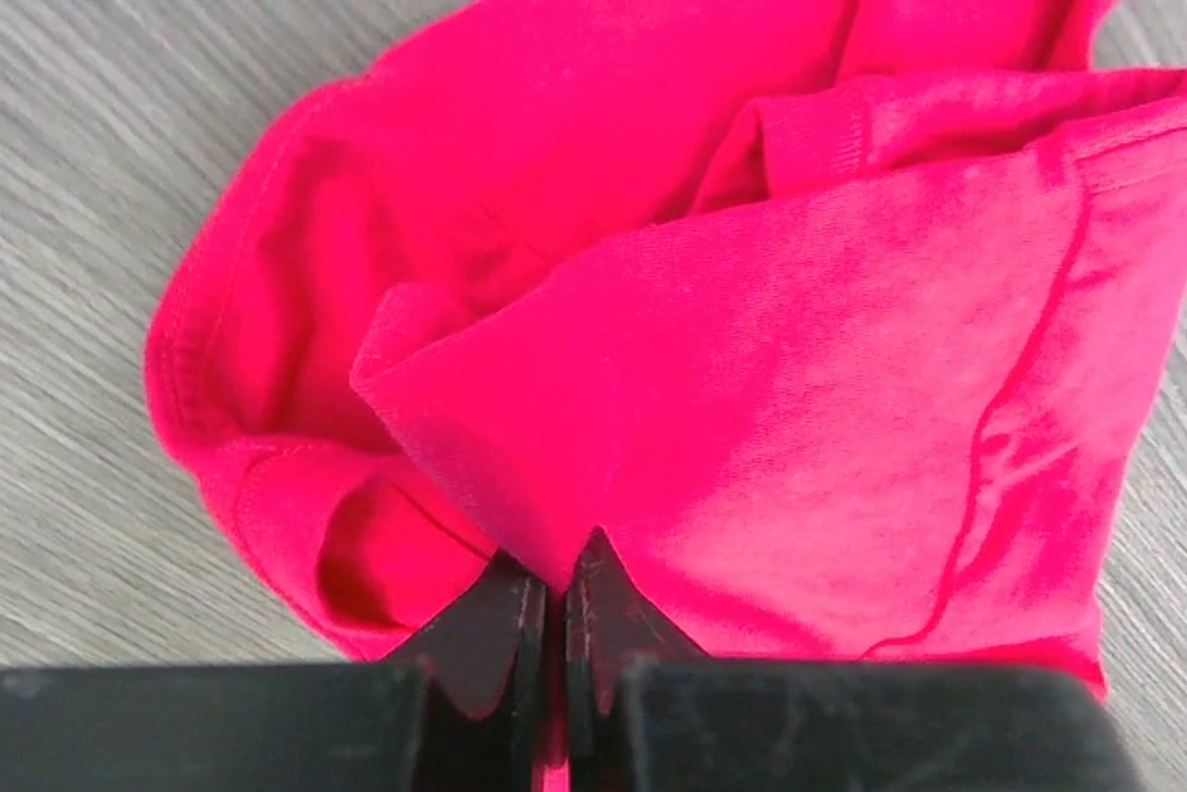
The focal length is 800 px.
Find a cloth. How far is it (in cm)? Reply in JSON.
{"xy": [700, 274], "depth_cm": 15.6}
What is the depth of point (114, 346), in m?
0.17
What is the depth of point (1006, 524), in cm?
19.2
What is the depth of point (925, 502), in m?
0.18
